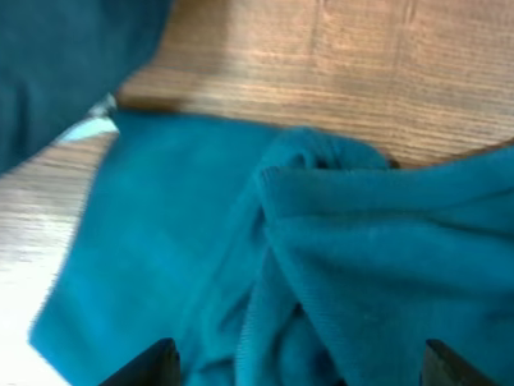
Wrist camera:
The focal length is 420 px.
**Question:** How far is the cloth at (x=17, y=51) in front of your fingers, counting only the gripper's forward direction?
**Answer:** around 5.1 centimetres

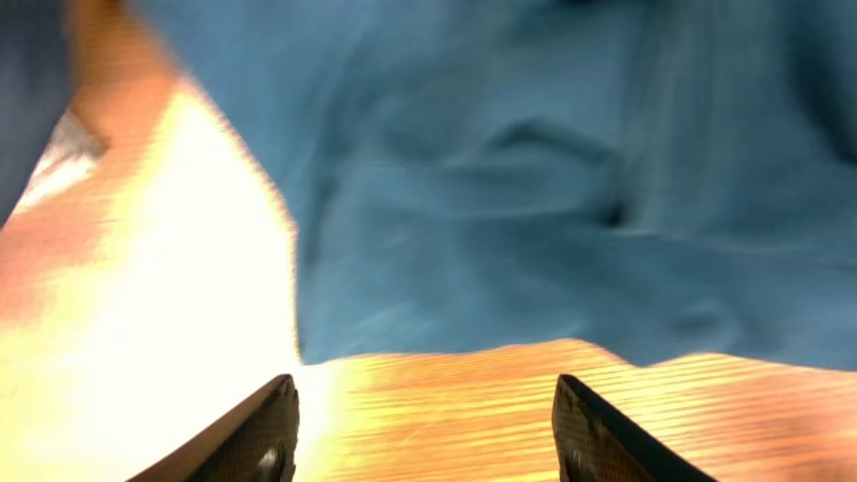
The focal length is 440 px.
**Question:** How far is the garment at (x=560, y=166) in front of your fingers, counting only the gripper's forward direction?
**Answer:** around 10.9 centimetres

